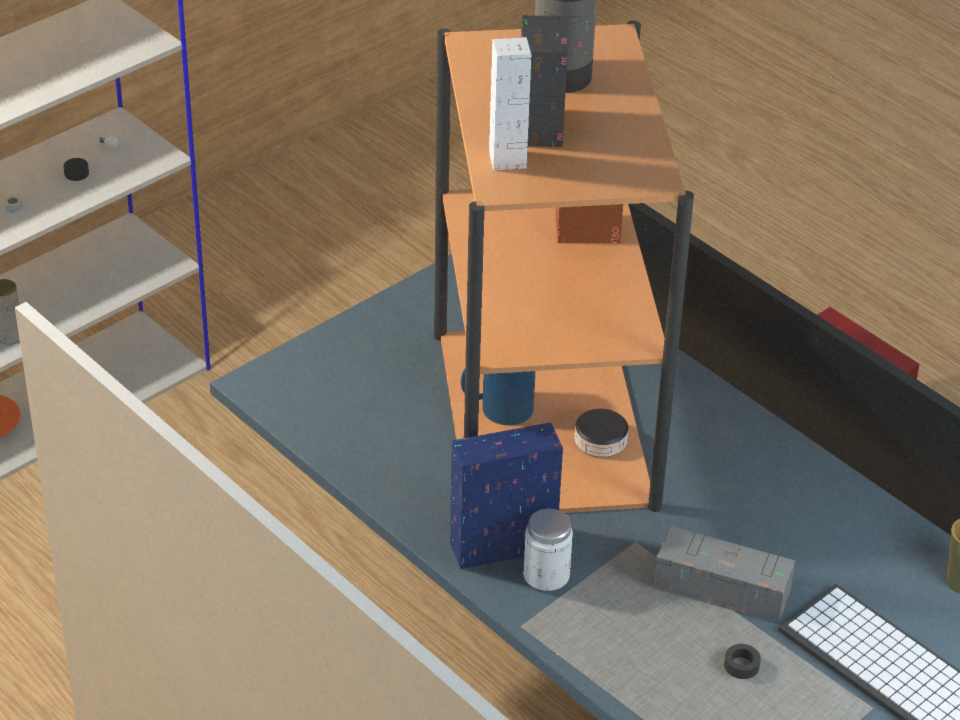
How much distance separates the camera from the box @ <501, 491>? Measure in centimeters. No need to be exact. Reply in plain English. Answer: The box @ <501, 491> has a depth from the camera of 331cm.
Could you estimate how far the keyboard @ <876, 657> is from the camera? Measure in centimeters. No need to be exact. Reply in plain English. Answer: The keyboard @ <876, 657> lies at roughly 325cm from the camera.
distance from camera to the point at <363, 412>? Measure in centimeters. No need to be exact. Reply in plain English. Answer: From the lens, the point at <363, 412> is about 365cm away.
